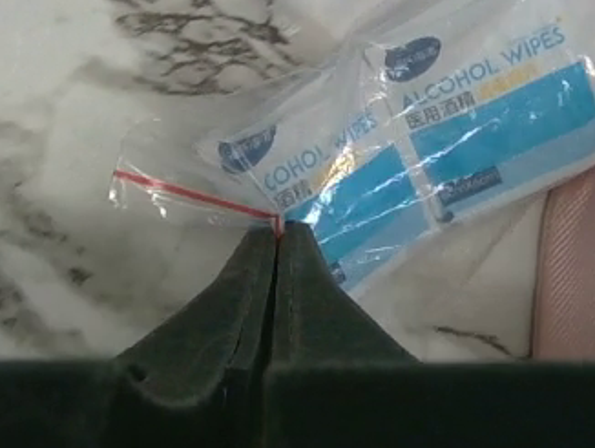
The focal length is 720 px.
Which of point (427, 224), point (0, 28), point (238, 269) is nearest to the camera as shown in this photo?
point (238, 269)

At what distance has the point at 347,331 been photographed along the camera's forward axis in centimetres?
9.0

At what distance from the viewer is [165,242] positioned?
165 millimetres

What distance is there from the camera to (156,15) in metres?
0.161

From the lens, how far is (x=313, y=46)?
17.2 cm

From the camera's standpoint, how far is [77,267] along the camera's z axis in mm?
160

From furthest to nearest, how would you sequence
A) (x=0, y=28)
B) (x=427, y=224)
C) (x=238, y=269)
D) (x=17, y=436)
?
(x=427, y=224) > (x=0, y=28) > (x=238, y=269) > (x=17, y=436)

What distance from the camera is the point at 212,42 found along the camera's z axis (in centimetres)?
16.5

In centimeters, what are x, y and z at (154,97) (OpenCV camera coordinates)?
(-3.3, -2.9, 16.2)

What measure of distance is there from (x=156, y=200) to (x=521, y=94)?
9.1 centimetres

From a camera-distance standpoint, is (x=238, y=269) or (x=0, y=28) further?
(x=0, y=28)

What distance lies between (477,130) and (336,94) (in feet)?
0.116

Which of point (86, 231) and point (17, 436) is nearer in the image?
point (17, 436)

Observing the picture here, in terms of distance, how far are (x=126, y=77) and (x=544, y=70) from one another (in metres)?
0.100

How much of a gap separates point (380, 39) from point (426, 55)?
12 millimetres

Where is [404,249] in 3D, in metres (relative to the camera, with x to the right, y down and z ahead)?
(0.026, 0.006, 0.177)

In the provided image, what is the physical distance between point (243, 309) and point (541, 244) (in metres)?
0.118

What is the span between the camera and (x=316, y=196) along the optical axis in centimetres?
16.6

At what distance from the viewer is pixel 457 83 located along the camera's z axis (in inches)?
6.67

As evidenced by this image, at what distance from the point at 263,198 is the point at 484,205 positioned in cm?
5.5

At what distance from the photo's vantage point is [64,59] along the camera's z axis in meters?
0.156

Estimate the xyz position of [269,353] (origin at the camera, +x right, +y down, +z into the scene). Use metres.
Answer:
(-0.003, 0.015, 0.086)

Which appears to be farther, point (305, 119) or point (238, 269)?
point (305, 119)
